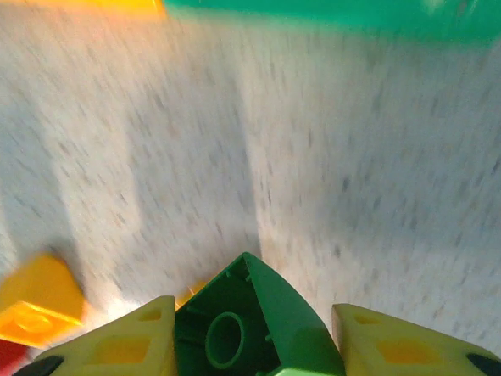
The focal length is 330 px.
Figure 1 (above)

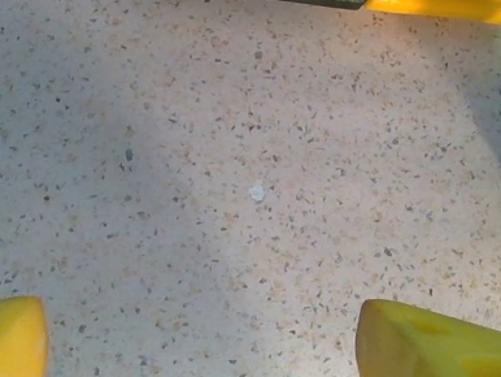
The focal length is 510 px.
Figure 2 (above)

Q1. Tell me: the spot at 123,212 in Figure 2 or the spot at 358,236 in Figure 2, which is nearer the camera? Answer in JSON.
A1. {"answer": "spot at 123,212 in Figure 2"}

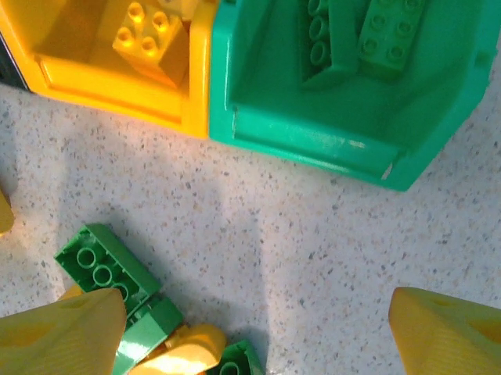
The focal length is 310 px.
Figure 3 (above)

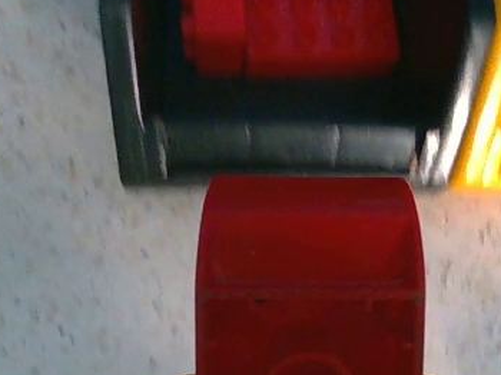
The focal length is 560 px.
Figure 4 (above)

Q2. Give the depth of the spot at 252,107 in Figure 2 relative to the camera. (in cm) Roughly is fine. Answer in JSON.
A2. {"answer_cm": 25}

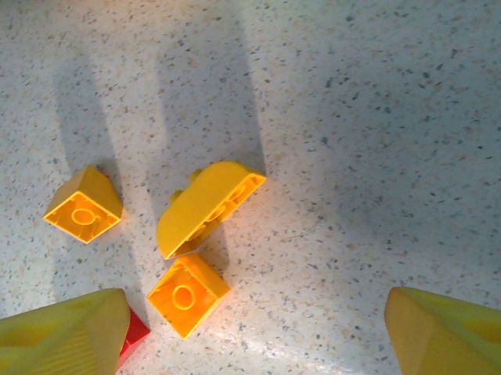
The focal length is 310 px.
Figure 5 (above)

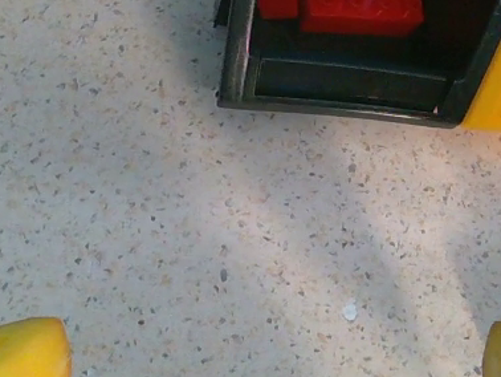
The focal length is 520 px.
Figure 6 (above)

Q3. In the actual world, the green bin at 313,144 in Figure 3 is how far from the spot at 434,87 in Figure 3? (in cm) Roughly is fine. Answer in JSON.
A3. {"answer_cm": 7}

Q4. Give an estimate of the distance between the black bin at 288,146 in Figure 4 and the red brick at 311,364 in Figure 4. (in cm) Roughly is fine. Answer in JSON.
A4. {"answer_cm": 12}

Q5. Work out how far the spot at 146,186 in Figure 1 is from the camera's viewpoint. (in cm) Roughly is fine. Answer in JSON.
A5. {"answer_cm": 17}

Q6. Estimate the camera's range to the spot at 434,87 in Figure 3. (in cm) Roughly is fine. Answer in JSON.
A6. {"answer_cm": 15}

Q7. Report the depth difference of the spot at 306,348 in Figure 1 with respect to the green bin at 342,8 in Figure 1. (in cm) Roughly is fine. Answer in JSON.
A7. {"answer_cm": -4}

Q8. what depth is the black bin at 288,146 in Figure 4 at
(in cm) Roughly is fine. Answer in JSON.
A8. {"answer_cm": 20}

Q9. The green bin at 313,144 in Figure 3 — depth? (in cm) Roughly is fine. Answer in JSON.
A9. {"answer_cm": 17}

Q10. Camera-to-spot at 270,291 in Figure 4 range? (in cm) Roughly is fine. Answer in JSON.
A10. {"answer_cm": 8}

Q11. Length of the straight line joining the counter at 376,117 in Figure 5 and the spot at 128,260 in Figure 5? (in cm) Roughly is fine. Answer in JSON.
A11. {"answer_cm": 17}

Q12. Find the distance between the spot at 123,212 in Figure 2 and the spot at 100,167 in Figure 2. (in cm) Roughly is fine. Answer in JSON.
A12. {"answer_cm": 2}

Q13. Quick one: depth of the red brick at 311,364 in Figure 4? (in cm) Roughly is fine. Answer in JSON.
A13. {"answer_cm": 8}

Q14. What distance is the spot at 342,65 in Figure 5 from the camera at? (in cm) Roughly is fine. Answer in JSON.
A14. {"answer_cm": 17}

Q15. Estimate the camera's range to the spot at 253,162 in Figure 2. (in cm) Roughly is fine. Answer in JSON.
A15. {"answer_cm": 25}

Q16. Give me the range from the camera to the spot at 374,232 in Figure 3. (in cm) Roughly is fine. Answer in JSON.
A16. {"answer_cm": 21}

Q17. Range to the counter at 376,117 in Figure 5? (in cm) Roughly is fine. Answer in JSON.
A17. {"answer_cm": 16}

